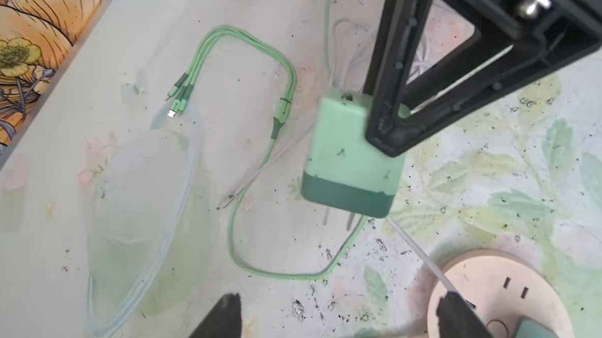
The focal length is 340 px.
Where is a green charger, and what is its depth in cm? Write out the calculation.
Pixel: (351, 175)
Edge pixels: (343, 210), (370, 97)
Apparent size = sqrt((370 - 343)^2 + (210 - 97)^2) = 116 px
True size: about 4.7 cm
Distance = focal length * true size / apparent size = 340 * 4.7 / 116 = 13.8 cm
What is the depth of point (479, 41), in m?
0.149
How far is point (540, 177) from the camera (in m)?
0.285
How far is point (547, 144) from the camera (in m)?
0.288
